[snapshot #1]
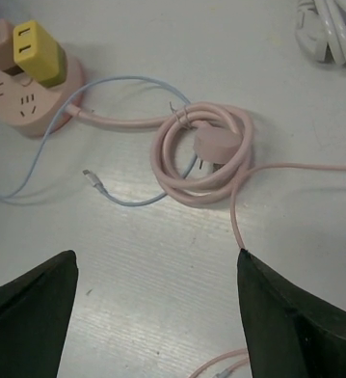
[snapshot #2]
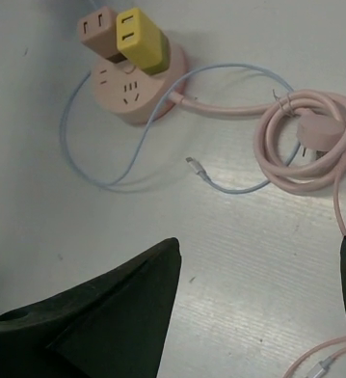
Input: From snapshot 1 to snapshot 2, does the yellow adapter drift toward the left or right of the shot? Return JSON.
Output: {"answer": "right"}
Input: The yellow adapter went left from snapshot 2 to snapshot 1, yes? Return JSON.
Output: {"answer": "yes"}
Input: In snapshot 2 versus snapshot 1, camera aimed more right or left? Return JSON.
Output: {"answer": "left"}
